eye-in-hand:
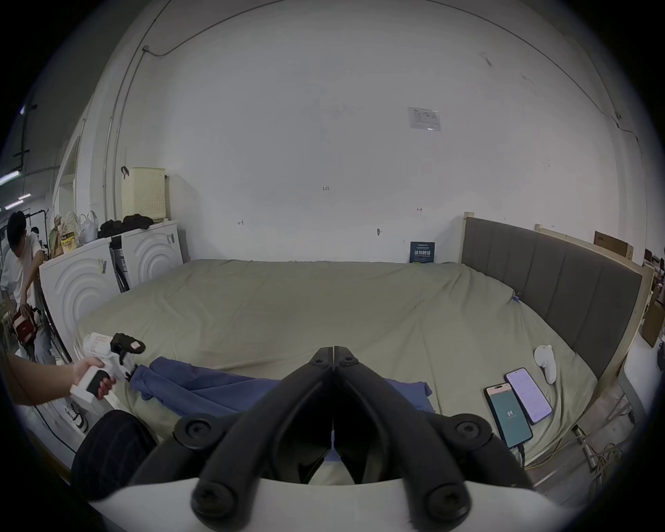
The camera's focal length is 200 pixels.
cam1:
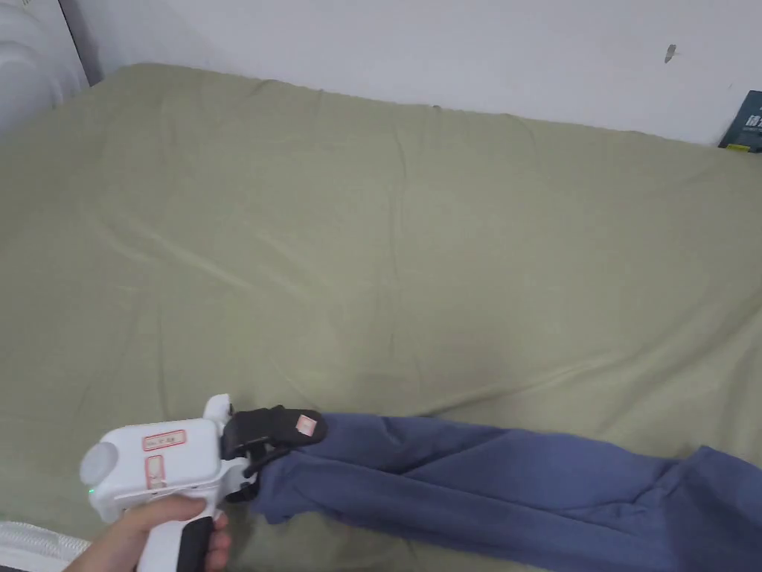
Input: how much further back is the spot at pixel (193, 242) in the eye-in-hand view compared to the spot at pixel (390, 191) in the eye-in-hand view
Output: about 27.3 centimeters
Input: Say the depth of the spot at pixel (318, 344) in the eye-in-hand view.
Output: about 49.8 centimeters
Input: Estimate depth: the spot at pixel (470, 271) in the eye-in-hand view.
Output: about 91.2 centimeters
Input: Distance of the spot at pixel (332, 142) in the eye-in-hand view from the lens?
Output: about 111.1 centimeters
